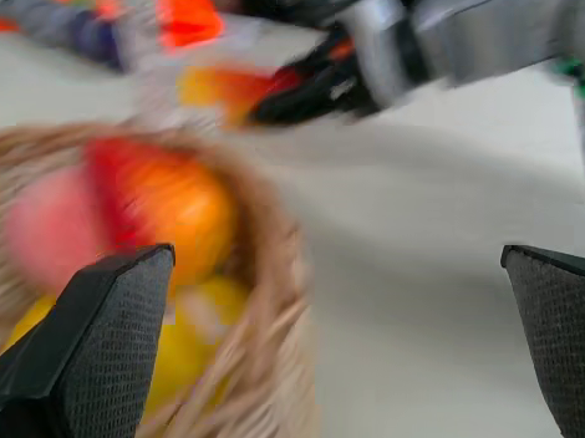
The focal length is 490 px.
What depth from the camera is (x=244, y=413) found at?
12.5 centimetres

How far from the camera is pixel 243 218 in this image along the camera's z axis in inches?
7.61

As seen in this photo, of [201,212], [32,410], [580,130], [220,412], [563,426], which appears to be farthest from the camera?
[580,130]

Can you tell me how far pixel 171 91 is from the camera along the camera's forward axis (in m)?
0.220

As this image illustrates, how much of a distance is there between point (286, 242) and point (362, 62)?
0.545 ft

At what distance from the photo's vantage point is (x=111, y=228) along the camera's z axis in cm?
19.0

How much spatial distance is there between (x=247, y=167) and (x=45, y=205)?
88mm

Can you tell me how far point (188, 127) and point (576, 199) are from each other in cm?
31.2

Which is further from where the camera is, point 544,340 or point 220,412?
point 220,412

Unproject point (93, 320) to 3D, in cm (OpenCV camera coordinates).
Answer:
(-2.7, 1.4, 6.7)

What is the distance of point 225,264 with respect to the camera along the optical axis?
21.2 cm

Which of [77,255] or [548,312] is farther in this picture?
[77,255]

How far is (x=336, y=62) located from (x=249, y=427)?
23.9cm

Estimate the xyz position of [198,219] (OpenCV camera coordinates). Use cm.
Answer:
(-3.6, 0.0, 19.2)

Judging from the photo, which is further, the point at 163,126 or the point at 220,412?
the point at 163,126

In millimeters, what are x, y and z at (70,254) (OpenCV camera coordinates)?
(-92, 15, 203)

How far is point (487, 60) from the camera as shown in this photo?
274 mm

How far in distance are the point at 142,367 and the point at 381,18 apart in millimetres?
252

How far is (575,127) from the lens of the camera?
482 mm

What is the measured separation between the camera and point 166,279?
0.330ft

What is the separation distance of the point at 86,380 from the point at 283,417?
0.095 meters

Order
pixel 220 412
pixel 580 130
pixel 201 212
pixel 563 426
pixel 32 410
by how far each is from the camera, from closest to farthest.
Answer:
1. pixel 32 410
2. pixel 563 426
3. pixel 220 412
4. pixel 201 212
5. pixel 580 130

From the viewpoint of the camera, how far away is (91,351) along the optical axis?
66 mm
